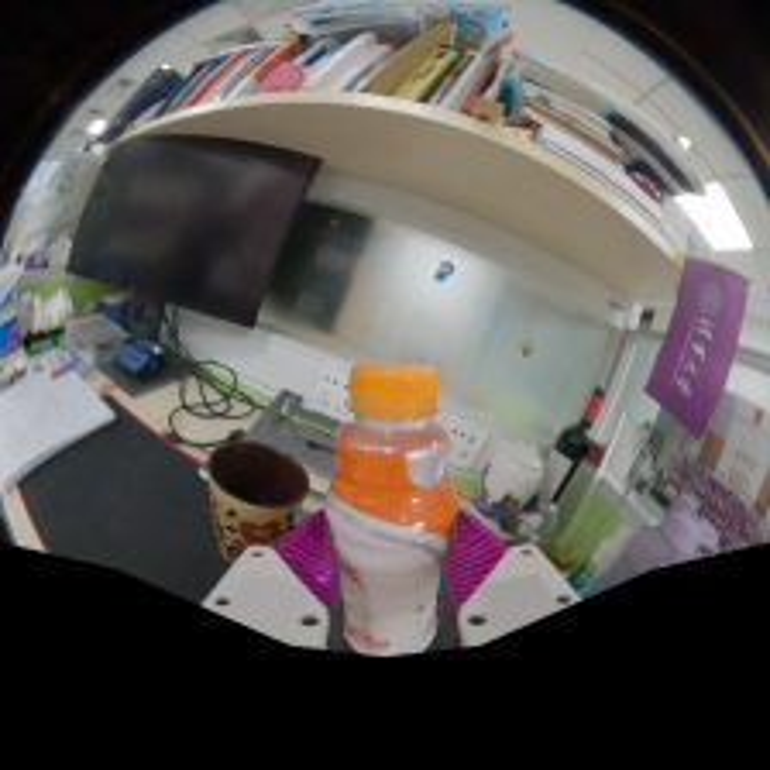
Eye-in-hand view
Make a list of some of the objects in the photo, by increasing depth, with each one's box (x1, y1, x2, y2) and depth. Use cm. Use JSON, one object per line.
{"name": "brown patterned cup", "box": [206, 440, 309, 560], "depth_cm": 27.0}
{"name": "dark wine bottle", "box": [550, 388, 605, 502], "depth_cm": 44.3}
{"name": "black cable", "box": [162, 313, 261, 450], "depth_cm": 45.5}

